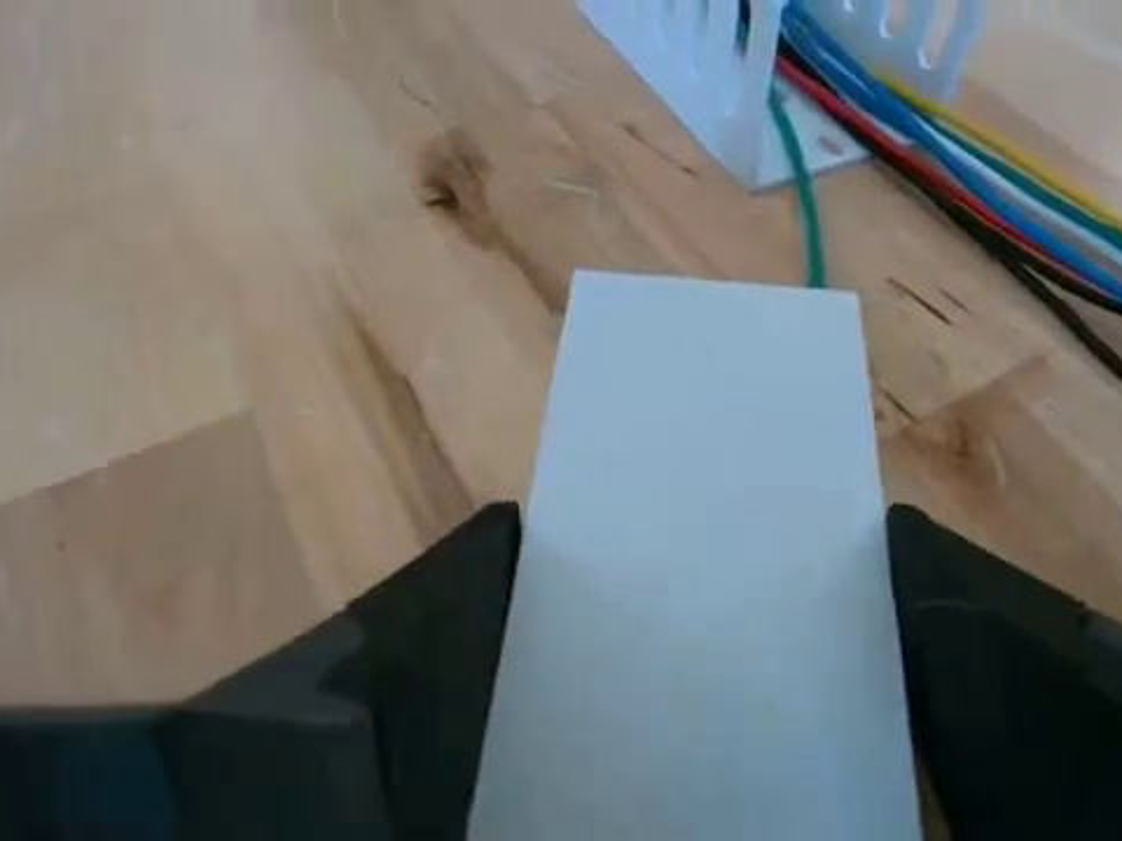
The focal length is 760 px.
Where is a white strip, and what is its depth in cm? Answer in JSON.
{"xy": [702, 702], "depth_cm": 8.3}
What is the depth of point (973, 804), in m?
0.078
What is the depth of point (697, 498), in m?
0.095
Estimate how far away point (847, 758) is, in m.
0.081
